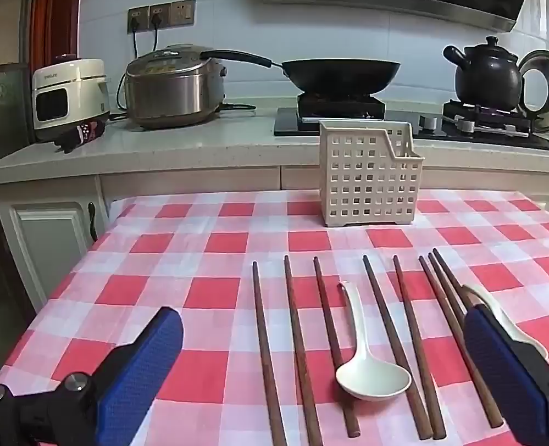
[request] I'm trying to figure out if the cream lattice-walled utensil holder at <367, 180> or the white spoon at <369, 370> is closer to the camera. Which? Tell me briefly.
[reply] The white spoon, it seems.
[request] Next: the spot at pixel <498, 95> or the spot at pixel <464, 258>, which is closer to the camera? Answer in a sentence.
[reply] It looks like the spot at pixel <464, 258> is nearer.
[request] How far does the spot at pixel <116, 307> lie from the point of view of this shot? Tell me briefly.
[reply] Roughly 338 mm.
